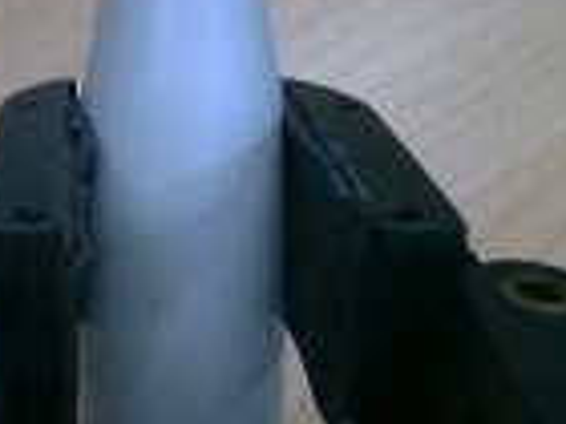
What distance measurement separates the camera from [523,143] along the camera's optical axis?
0.26m

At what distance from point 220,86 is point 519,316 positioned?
36 millimetres

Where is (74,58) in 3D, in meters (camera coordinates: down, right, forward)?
(-0.042, -0.056, 0.231)

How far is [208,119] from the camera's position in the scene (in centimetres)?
9.2

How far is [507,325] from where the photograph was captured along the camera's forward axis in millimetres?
74

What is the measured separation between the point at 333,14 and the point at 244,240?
0.564 feet

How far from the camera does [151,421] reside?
9.6 cm

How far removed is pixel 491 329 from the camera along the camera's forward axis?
0.07 metres

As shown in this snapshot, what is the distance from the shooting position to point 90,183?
94mm

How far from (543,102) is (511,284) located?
7.70 inches

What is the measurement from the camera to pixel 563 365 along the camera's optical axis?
0.229 feet

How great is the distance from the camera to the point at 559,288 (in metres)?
0.08

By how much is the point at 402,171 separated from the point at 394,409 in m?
0.02

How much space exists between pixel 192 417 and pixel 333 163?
0.03 metres

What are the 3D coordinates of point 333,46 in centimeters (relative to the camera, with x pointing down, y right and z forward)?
(-4.7, 1.3, 25.2)

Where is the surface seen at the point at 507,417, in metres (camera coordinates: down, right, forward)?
(0.014, 0.015, 0.069)

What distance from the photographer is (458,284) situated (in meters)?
0.08
